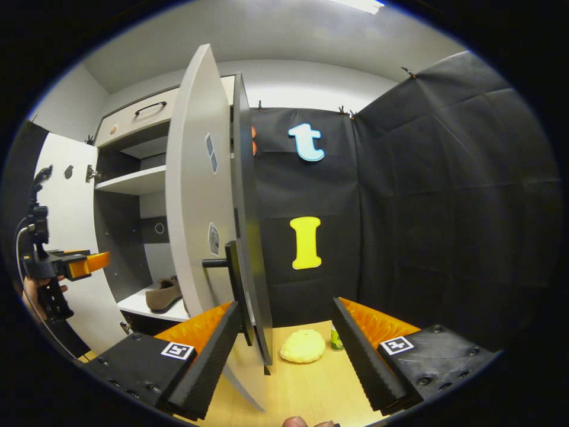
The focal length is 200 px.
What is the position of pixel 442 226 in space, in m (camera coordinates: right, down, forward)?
(0.599, 0.049, 0.531)

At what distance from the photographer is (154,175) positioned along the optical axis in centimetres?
40.4

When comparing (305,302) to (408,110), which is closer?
(408,110)

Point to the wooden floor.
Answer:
(304, 385)

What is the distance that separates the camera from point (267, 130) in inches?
39.89

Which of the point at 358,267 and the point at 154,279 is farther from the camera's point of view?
the point at 358,267

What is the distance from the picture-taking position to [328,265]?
1.03 metres

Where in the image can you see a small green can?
(337, 339)

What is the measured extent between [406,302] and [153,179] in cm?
115.8

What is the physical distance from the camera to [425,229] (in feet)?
2.03

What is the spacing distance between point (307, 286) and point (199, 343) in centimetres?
103.6

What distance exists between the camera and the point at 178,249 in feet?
0.46

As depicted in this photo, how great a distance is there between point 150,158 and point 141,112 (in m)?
0.31

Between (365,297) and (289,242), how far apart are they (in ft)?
2.08

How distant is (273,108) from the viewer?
1.03m

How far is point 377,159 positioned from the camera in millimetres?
898

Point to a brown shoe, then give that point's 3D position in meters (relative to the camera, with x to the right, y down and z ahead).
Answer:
[164,295], at (-0.369, 0.282, 0.446)

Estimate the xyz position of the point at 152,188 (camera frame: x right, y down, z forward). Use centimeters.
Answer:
(-47.7, -10.7, 55.7)

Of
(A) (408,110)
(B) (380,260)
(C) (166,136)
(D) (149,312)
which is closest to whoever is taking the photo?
(D) (149,312)

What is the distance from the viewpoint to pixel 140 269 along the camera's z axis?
580mm
